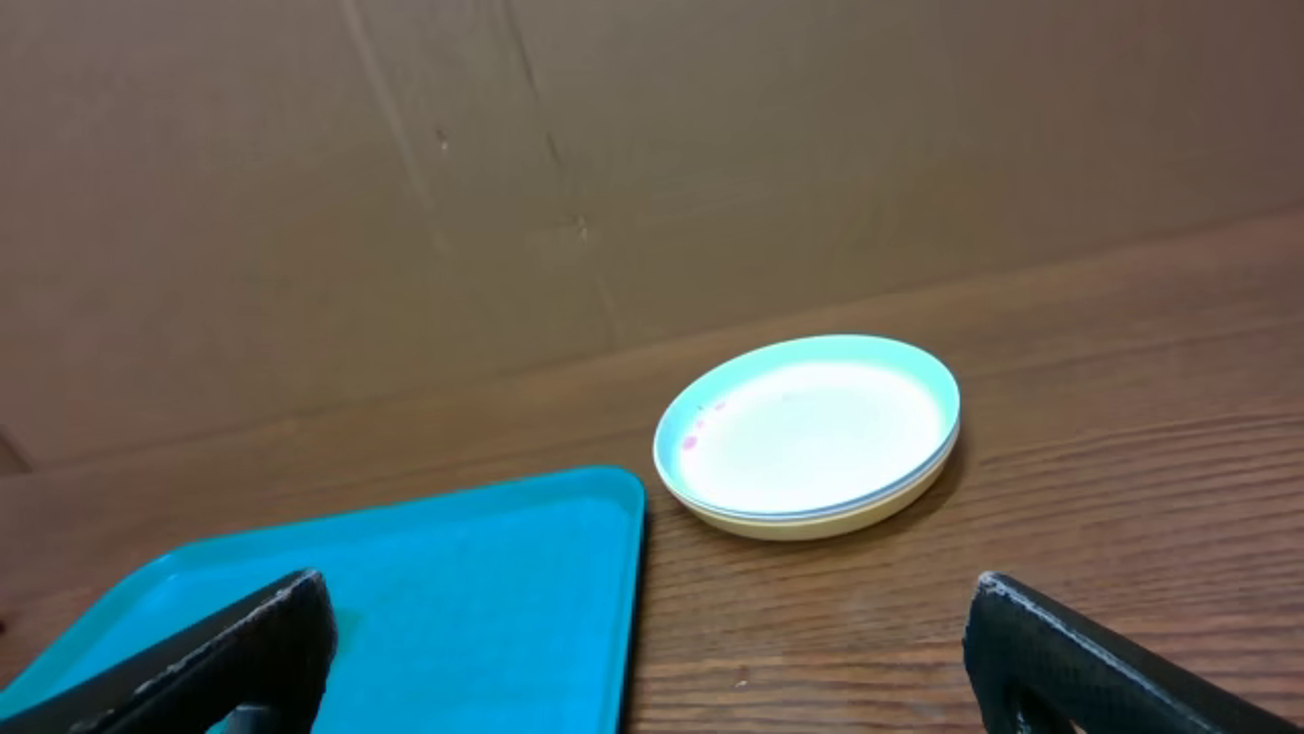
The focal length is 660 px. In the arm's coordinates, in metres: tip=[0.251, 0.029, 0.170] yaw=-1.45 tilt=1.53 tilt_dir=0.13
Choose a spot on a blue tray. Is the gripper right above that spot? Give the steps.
Blue tray: at (481, 578)
Spot straight below the gripper: below the image
Gap right in the image ~ -0.157 m
Gap up in the image ~ 0.231 m
Image right, in the arm's axes = (cos(yaw), sin(yaw)) = (cos(-1.45), sin(-1.45)) = (0.121, -0.993)
Image up, in the arm's axes = (-sin(yaw), cos(yaw)) = (0.993, 0.121)
Move = gap right * image right + gap up * image up = -0.157 * (0.121, -0.993) + 0.231 * (0.993, 0.121) = (0.210, 0.184) m
Goal = tip + move = (0.251, 0.029) + (0.210, 0.184) = (0.461, 0.213) m
Distance to move = sqrt(0.210**2 + 0.184**2) = 0.279 m
Lined up (within 0.02 m)? 0.279 >= 0.02, so no
